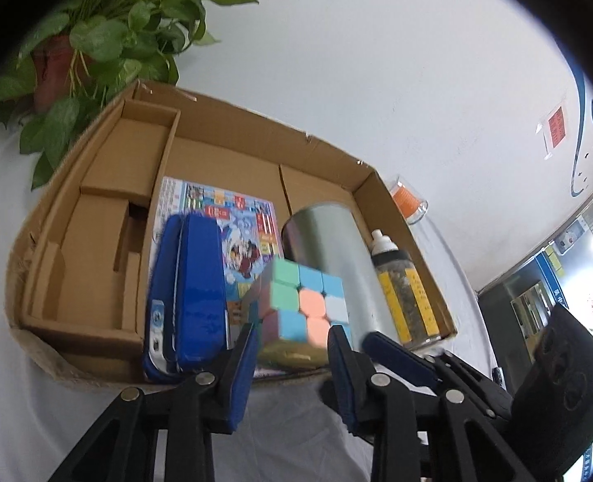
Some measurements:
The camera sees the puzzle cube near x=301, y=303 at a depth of 13.3 centimetres.
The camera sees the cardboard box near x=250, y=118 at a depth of 34.6 centimetres.
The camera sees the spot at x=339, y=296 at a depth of 15.3 centimetres.
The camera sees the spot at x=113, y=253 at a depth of 15.1 centimetres.
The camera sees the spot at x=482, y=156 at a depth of 67.1 centimetres.
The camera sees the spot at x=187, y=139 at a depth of 33.7 centimetres.
